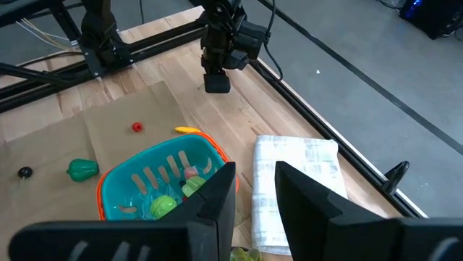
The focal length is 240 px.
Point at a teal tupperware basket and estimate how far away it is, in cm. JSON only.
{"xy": [147, 177], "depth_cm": 50.3}
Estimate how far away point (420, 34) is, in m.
2.478
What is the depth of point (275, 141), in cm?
56.2
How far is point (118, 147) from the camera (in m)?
0.575
